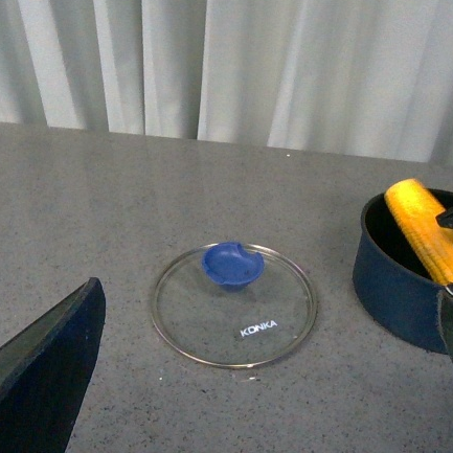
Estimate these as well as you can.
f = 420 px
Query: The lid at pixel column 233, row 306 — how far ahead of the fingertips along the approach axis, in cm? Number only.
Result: 23.8
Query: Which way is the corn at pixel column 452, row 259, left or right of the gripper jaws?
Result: right
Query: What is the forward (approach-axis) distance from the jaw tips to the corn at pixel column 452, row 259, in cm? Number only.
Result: 21.4
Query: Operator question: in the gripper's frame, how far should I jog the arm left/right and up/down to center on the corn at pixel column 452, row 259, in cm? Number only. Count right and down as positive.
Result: (18.6, 15.2)
